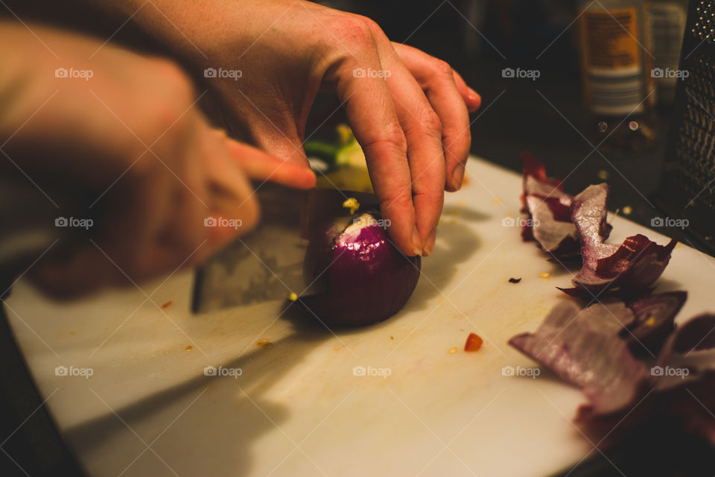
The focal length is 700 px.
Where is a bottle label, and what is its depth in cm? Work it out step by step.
Pixel: (612, 61)
Edges: (607, 10), (617, 115)
Size in pixels = sqrt((617 - 607)**2 + (115 - 10)**2) = 105 px
True size ~ 8.3 cm
Distance = focal length * true size / size in pixels = 700 * 8.3 / 105 = 55.3 cm
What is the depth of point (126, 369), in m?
0.38
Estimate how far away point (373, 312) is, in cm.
39.0
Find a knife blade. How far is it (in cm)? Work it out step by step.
Pixel: (270, 250)
Edges: (194, 312), (340, 190)
Size in pixels = sqrt((340 - 194)**2 + (312 - 190)**2) = 190 px
True size ~ 10.3 cm
Distance = focal length * true size / size in pixels = 700 * 10.3 / 190 = 37.9 cm
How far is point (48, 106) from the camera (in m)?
0.20
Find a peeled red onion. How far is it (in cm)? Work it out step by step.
Pixel: (356, 272)
Edges: (344, 215), (368, 323)
Size in pixels = sqrt((368 - 344)**2 + (323 - 215)**2) = 111 px
True size ~ 6.0 cm
Distance = focal length * true size / size in pixels = 700 * 6.0 / 111 = 37.8 cm
